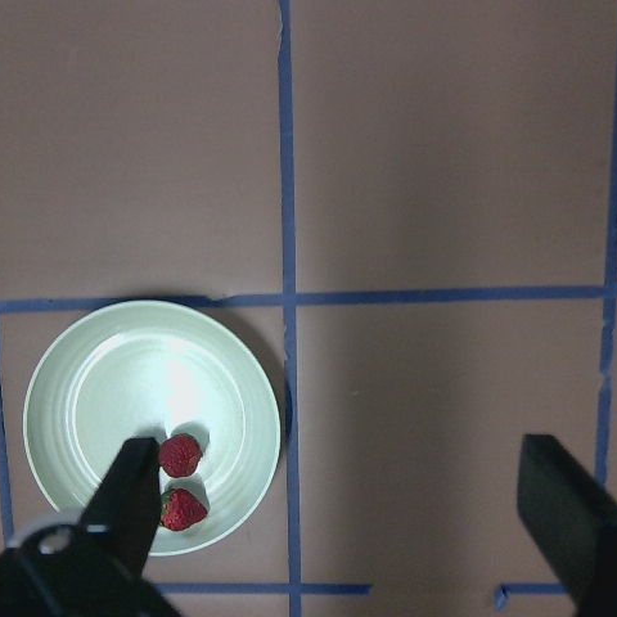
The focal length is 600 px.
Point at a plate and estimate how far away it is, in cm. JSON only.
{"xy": [145, 366], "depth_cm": 46.4}
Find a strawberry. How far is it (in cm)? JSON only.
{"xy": [183, 510], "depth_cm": 45.1}
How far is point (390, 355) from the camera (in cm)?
45.6
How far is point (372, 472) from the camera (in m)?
0.470
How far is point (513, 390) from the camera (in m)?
0.454
